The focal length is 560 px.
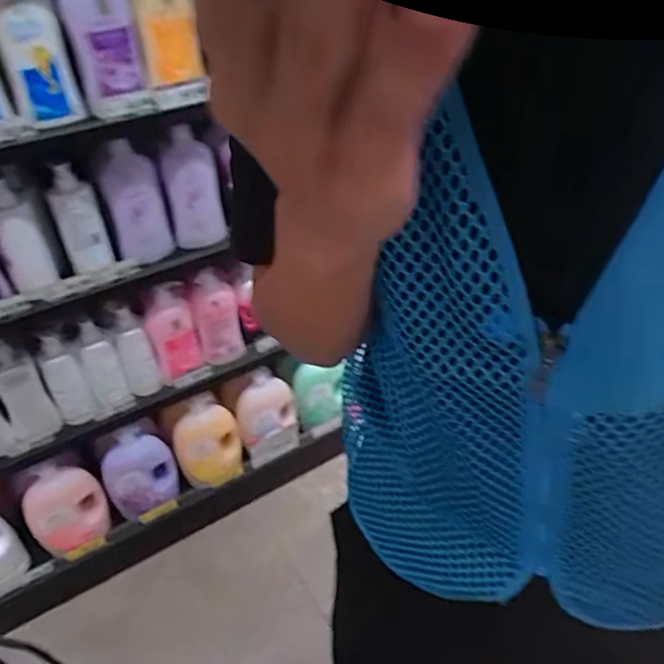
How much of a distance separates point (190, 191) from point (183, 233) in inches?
3.48

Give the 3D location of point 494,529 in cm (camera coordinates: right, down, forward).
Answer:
(11.7, 14.3, 41.6)

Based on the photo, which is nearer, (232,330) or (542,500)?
(542,500)

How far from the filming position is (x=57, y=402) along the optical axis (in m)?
1.186

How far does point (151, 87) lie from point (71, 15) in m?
0.160

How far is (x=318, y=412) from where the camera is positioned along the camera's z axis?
1590 millimetres

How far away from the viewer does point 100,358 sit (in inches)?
46.33

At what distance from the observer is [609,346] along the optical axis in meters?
0.260

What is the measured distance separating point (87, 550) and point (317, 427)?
0.669 metres

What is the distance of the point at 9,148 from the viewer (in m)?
0.848

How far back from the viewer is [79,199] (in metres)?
0.971

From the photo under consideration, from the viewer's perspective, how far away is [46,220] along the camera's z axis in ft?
3.275

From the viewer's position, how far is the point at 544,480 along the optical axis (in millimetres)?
354

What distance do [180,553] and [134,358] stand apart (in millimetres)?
621

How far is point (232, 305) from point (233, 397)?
0.913 feet

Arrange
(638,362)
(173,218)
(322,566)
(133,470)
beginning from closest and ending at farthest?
(638,362)
(173,218)
(133,470)
(322,566)

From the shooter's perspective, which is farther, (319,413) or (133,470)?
(319,413)

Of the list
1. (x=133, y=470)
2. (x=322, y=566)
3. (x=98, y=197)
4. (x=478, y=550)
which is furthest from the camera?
(x=322, y=566)

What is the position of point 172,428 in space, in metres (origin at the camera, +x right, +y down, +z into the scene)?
(-0.394, 0.237, 1.356)

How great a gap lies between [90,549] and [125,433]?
361 mm

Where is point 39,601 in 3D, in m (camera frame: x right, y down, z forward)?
(-0.718, 0.659, 1.350)

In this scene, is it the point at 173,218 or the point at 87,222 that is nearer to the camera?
the point at 87,222

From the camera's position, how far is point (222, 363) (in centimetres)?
135.5
